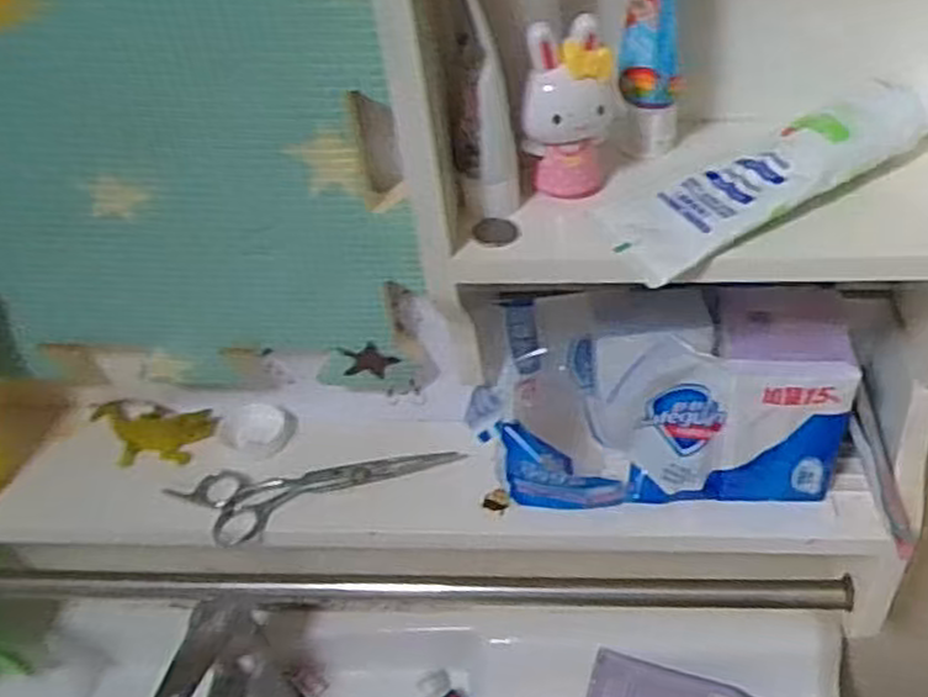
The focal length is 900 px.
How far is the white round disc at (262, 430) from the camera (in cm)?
55.7
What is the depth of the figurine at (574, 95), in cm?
35.5
